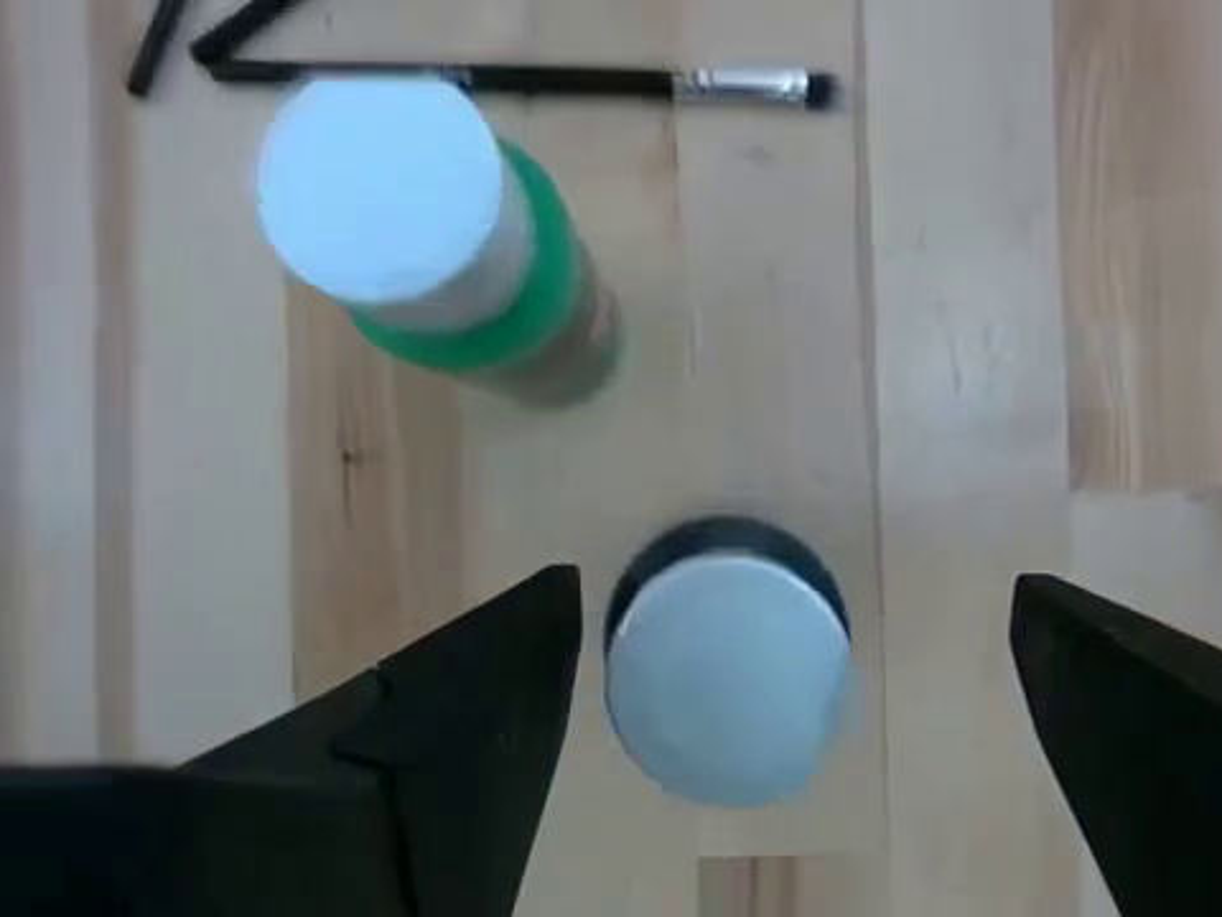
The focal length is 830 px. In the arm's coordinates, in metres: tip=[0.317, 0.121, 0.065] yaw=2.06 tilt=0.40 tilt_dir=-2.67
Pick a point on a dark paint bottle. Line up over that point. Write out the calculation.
Dark paint bottle: pixel (724, 655)
Going straight down, the gripper lands at: (803, 602)
Error right in the image ≈ -0.011 m
Error up in the image ≈ -0.003 m
Image right, in the arm's axes = (cos(yaw), sin(yaw)) = (cos(2.06), sin(2.06)) = (-0.470, 0.883)
Image up, in the arm's axes = (-sin(yaw), cos(yaw)) = (-0.883, -0.470)
Move = error right × image right + error up × image up = -0.011 × (-0.470, 0.883) + (-0.003) × (-0.883, -0.470) = (0.008, -0.008) m
Target = tip + move = (0.317, 0.121) + (0.008, -0.008) = (0.325, 0.113) m
Length of the move = √(0.008² + (-0.008)²) = 0.011 m
Already lined up (within 0.02 m)? 0.011 < 0.02, so yes
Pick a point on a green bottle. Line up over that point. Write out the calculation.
Green bottle: pixel (426, 235)
Going straight down, the gripper lands at: (803, 602)
Error right in the image ≈ -0.043 m
Error up in the image ≈ 0.041 m
Image right, in the arm's axes = (cos(yaw), sin(yaw)) = (cos(2.06), sin(2.06)) = (-0.470, 0.883)
Image up, in the arm's axes = (-sin(yaw), cos(yaw)) = (-0.883, -0.470)
Move = error right × image right + error up × image up = -0.043 × (-0.470, 0.883) + 0.041 × (-0.883, -0.470) = (-0.016, -0.057) m
Target = tip + move = (0.317, 0.121) + (-0.016, -0.057) = (0.301, 0.064) m
Length of the move = √((-0.016)² + (-0.057)²) = 0.059 m
Already lined up (within 0.02 m)? 0.059 ≥ 0.02, so no
